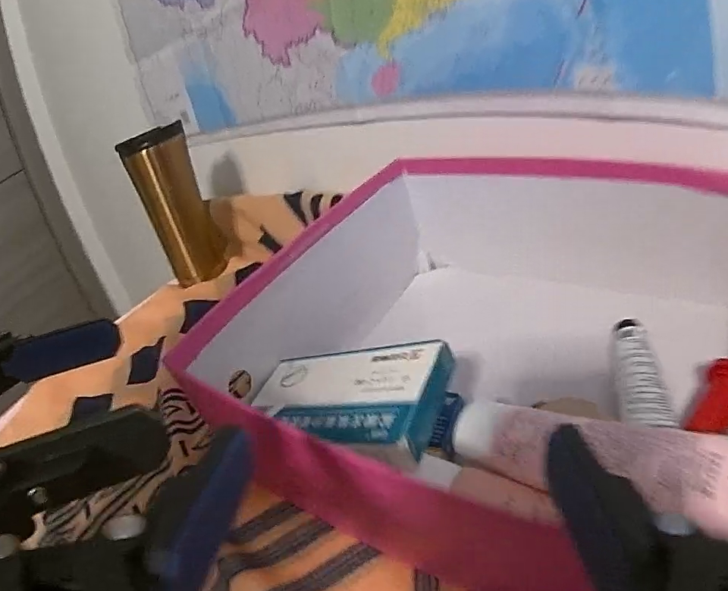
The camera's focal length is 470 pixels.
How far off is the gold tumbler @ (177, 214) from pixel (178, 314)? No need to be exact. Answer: 12 cm
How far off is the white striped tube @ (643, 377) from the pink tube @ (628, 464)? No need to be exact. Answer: 8 cm
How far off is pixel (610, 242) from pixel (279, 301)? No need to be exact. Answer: 23 cm
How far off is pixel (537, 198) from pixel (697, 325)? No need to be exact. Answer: 15 cm
